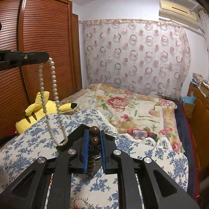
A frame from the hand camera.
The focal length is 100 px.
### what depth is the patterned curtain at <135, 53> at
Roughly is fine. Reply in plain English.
The patterned curtain at <135, 53> sits about 1.7 m away.

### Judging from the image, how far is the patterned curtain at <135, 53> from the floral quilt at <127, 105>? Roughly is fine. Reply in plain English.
1.2 m or so.

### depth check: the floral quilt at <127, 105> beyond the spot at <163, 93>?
No.

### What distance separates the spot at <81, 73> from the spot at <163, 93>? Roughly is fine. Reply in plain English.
1.9 m or so.

